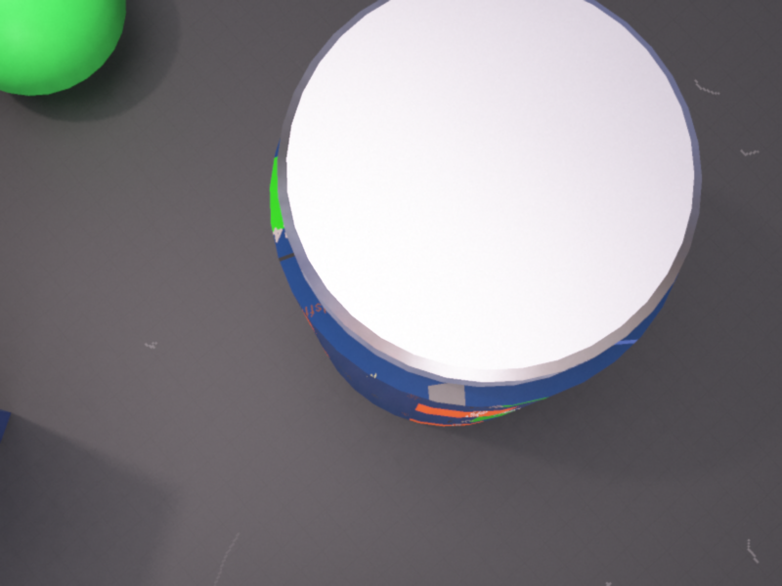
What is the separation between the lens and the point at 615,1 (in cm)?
32.1

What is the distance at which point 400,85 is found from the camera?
0.180 meters

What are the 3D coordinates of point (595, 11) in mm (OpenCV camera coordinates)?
(37, -51, 182)

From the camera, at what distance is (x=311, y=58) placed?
318 millimetres

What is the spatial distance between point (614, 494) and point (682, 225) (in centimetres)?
14.0

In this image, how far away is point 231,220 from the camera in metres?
0.309

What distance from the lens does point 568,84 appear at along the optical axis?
180 millimetres

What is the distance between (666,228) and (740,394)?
0.144 meters

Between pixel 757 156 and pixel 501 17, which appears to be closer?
pixel 501 17

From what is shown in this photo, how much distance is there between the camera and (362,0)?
32.1 centimetres

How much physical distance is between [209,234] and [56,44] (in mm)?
70

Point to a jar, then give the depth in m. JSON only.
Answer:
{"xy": [482, 200], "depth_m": 0.176}

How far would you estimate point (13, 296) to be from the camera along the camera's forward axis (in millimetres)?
304

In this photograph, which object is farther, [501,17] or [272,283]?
[272,283]

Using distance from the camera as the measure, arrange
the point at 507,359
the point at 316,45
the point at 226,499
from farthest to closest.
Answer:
the point at 316,45
the point at 226,499
the point at 507,359

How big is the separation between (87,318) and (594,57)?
0.185 metres

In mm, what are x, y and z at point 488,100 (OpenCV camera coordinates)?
(17, -35, 179)

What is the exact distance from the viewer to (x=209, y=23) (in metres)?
0.319
